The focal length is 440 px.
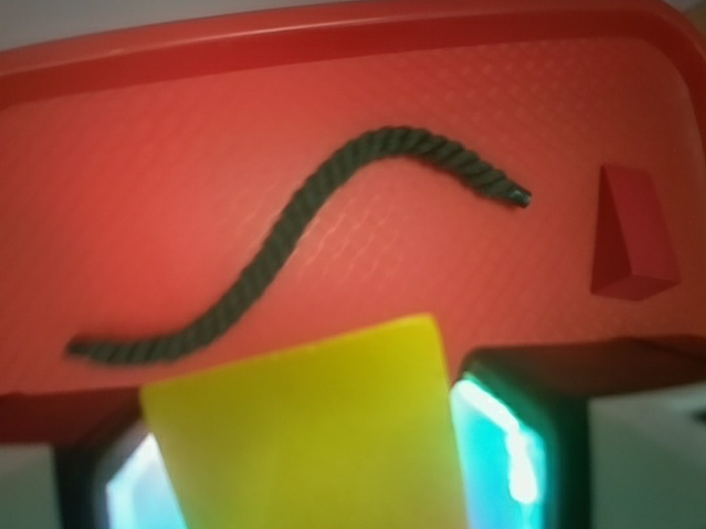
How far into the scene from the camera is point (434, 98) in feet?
0.654

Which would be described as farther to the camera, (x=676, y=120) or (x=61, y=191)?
(x=676, y=120)

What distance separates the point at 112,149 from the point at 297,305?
10.5 cm

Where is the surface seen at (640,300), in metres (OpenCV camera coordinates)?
(0.145, 0.018, 0.221)

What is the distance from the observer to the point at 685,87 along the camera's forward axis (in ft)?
0.738

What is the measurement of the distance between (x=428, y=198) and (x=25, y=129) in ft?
0.591

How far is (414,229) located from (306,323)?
2.53 inches

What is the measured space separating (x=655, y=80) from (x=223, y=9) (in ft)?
0.710

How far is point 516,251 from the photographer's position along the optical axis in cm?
20.8

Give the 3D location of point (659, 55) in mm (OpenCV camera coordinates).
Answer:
(161, -109, 222)

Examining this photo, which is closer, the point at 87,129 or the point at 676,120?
the point at 87,129

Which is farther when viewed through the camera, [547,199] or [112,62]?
[547,199]

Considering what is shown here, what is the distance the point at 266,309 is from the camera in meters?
0.189

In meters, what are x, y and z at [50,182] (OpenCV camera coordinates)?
(-0.129, -0.035, 0.173)

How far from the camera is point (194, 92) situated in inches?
7.18

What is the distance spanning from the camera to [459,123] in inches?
7.94

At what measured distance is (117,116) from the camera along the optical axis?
177 millimetres

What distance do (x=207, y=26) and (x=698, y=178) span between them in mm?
255

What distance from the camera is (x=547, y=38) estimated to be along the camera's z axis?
0.208 metres

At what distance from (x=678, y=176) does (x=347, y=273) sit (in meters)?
0.182

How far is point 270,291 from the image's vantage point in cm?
18.9
